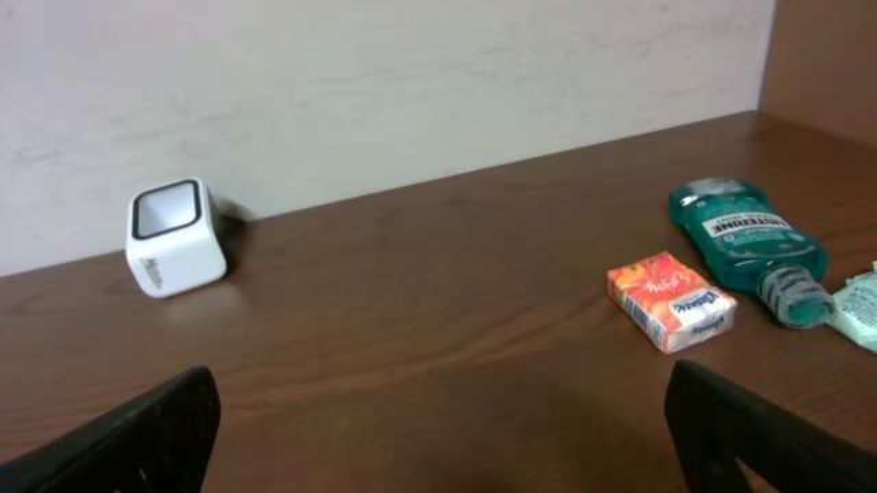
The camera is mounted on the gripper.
Input: Edge to edge, how wide is the scanner?
[A] 9 cm
[B] 4 cm
[C] 2 cm
Output: A
Input: Does the orange box fit in 3 cm of space side to side?
[A] Yes
[B] No
Output: B
Input: The scanner or the orange box, which one's closer?
[A] the scanner
[B] the orange box
Output: B
Input: If I'm looking through this camera, how far away is the teal bottle?
[A] 32 cm
[B] 11 cm
[C] 19 cm
Output: A
